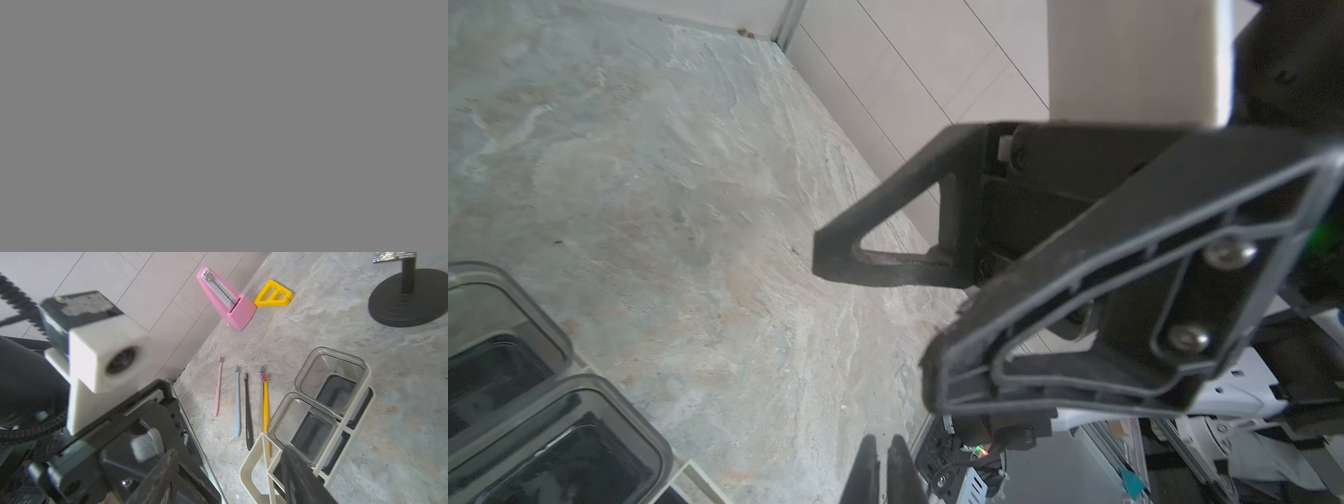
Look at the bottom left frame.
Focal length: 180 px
### Quick one: fingertip distance to the pale grey toothbrush at pixel x=261, y=398?
Approximately 353mm

### Which way to the light blue toothbrush at pixel x=237, y=406 from the tool tip, left or right?
Right

